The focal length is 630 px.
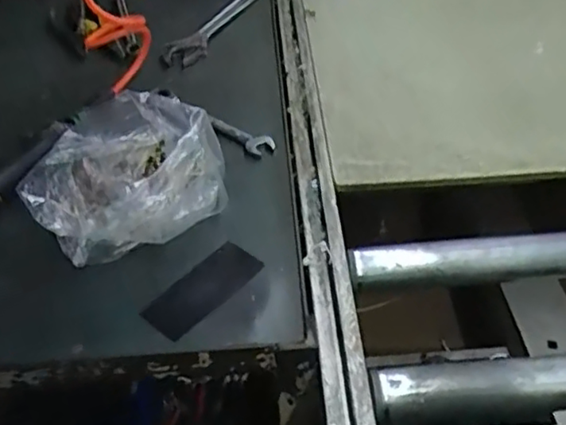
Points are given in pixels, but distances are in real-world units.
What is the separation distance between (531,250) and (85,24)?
2.290 ft

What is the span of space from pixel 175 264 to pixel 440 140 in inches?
13.31

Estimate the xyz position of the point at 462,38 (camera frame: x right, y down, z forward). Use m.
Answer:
(0.243, -0.236, 0.880)

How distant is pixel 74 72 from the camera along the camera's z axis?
1023mm

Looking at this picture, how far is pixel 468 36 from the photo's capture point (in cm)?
88.2

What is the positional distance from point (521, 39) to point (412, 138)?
0.27 m

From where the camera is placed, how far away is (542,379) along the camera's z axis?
0.55 metres

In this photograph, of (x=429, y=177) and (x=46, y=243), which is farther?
(x=429, y=177)

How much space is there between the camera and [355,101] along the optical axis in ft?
2.67

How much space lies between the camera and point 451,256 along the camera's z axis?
25.69 inches

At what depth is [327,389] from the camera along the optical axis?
1.755 feet

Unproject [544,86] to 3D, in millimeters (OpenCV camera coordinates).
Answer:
(338, -162, 837)

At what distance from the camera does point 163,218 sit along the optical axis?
60.4 centimetres

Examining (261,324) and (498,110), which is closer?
(261,324)

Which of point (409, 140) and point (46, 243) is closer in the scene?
point (46, 243)

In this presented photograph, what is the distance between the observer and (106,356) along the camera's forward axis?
55.2 centimetres

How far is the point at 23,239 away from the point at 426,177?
1.450ft

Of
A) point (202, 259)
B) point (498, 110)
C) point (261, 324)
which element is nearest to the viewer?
point (261, 324)

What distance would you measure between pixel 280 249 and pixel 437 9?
484 millimetres

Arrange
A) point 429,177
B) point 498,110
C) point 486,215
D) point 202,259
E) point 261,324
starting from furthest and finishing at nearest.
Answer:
point 486,215 → point 498,110 → point 429,177 → point 202,259 → point 261,324

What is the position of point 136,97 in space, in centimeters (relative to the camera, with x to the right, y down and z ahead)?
(-15.4, -12.0, 66.6)

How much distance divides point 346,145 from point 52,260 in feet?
1.17

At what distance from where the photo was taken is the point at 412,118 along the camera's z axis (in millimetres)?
754
